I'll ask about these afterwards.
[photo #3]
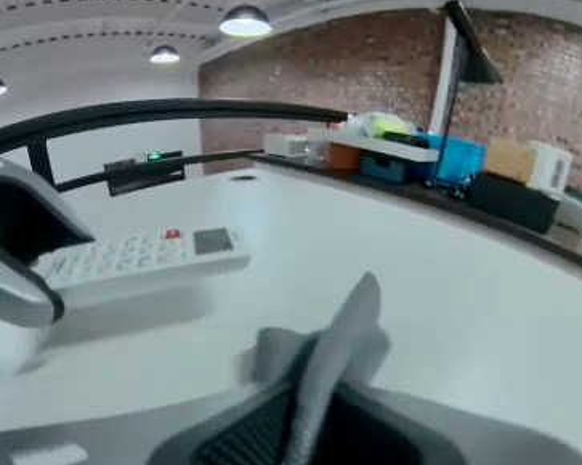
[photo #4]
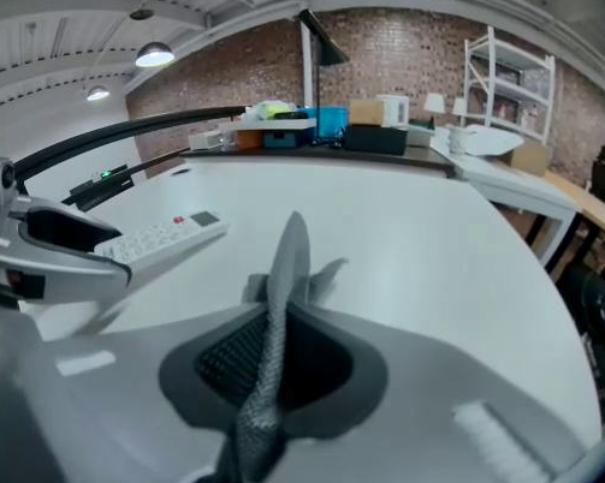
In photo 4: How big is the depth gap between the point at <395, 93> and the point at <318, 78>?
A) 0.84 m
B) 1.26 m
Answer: B
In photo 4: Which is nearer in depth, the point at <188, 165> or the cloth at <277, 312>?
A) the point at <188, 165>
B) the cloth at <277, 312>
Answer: B
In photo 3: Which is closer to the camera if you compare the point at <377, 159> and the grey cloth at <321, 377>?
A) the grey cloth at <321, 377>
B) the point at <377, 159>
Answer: A
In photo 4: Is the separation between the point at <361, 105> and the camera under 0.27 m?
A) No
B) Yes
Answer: A
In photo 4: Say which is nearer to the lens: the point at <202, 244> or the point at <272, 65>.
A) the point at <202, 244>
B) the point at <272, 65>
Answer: A
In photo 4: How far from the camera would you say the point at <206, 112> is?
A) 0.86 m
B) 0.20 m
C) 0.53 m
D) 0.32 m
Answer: A
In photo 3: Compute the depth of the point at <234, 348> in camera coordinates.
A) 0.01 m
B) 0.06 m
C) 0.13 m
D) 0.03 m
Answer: C
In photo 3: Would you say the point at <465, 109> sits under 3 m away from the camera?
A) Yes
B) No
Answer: A
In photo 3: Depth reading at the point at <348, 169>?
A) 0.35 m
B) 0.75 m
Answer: B
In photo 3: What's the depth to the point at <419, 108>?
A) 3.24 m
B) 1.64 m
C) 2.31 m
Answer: C
